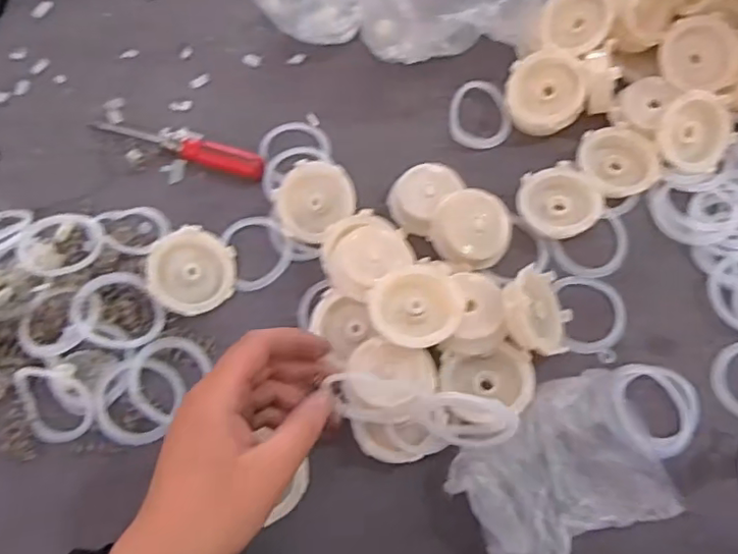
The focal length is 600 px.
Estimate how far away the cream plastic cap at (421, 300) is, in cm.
35.7
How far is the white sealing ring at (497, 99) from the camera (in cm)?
45.4
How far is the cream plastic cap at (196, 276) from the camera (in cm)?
39.5
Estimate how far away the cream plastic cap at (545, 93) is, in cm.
43.9
